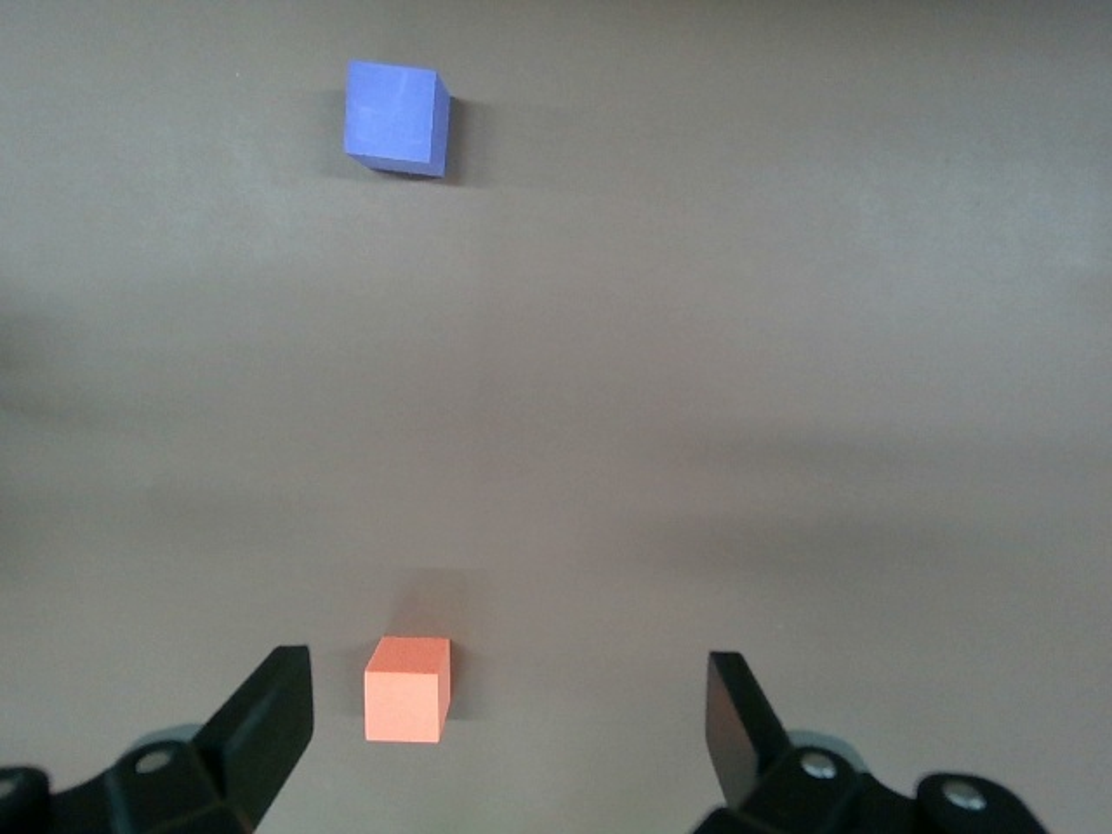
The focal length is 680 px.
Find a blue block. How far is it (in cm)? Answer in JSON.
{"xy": [395, 125], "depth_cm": 45.7}
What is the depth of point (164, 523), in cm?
57.3
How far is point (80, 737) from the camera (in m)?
0.612
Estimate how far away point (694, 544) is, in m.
0.583
